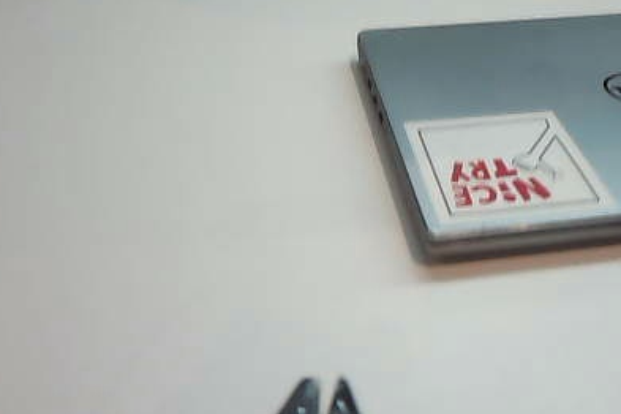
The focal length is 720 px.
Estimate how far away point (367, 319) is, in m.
0.313
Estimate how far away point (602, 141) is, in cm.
39.9
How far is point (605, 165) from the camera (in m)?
0.380
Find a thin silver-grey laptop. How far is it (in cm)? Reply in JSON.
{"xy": [550, 133], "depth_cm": 40.4}
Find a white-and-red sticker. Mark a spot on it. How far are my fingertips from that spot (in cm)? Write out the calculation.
Where the fingertips would meet: pixel (324, 408), depth ≈ 9.5 cm
White-and-red sticker: pixel (512, 161), depth ≈ 38.0 cm
Ahead = object depth − fingertip depth = 38.0 − 9.5 = 28.5 cm
Right of the fingertips ≈ 7.2 cm
Down from the fingertips ≈ -1.6 cm
Distance = √(ahead² + right² + down²) = √(28.5² + 7.2² + (-1.6)²) = 29.4 cm
